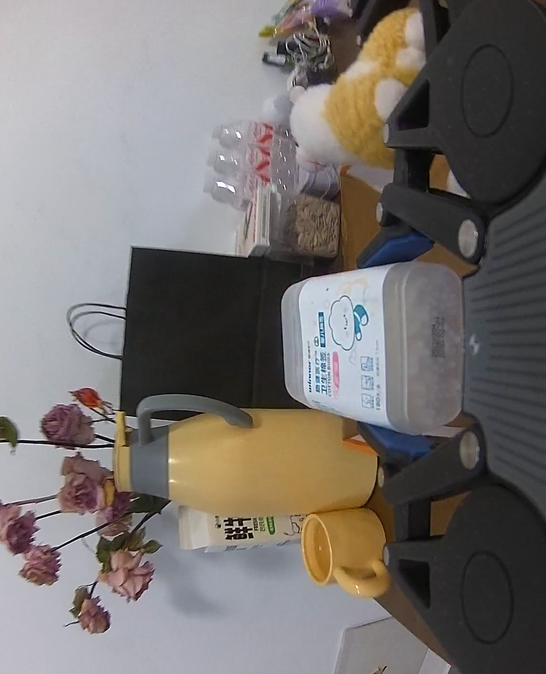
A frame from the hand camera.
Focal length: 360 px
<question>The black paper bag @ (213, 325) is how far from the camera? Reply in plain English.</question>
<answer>The range from the camera to the black paper bag @ (213, 325) is 534 mm.</answer>
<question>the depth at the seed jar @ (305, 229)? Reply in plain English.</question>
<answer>The camera is separated from the seed jar @ (305, 229) by 561 mm.</answer>
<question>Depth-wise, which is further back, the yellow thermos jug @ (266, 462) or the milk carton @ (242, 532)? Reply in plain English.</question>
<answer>Ranking the yellow thermos jug @ (266, 462) and the milk carton @ (242, 532) by depth, the farther comes out as the milk carton.</answer>
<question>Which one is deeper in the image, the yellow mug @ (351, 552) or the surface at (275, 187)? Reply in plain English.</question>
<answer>Out of the surface at (275, 187) and the yellow mug @ (351, 552), the one further from the camera is the surface at (275, 187).</answer>
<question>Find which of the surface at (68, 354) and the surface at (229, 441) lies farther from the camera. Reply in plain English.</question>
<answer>Comparing the surface at (229, 441) and the surface at (68, 354), the more distant object is the surface at (68, 354).</answer>
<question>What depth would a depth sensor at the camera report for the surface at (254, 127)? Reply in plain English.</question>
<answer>The surface at (254, 127) is at a depth of 633 mm.</answer>
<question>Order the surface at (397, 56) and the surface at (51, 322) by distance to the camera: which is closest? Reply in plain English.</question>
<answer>In the depth comparison of the surface at (397, 56) and the surface at (51, 322), the closer one is the surface at (397, 56).</answer>
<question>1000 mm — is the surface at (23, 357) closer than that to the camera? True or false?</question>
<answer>True.</answer>
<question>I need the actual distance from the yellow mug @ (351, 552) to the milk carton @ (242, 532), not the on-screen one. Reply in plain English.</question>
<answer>The real-world distance between the yellow mug @ (351, 552) and the milk carton @ (242, 532) is approximately 164 mm.</answer>
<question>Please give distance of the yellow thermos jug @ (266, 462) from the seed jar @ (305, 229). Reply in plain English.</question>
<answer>The segment joining the yellow thermos jug @ (266, 462) and the seed jar @ (305, 229) has a length of 361 mm.</answer>
